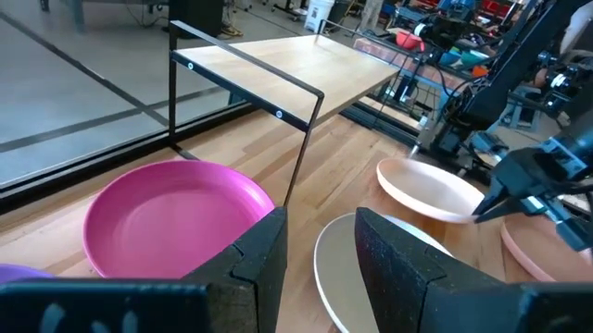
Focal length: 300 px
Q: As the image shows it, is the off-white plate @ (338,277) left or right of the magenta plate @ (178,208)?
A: Right.
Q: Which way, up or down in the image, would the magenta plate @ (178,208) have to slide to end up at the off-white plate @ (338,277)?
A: Down.
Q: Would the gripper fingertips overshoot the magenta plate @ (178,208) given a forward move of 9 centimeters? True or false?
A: False.
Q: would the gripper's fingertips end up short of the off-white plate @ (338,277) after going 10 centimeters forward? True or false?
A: True.
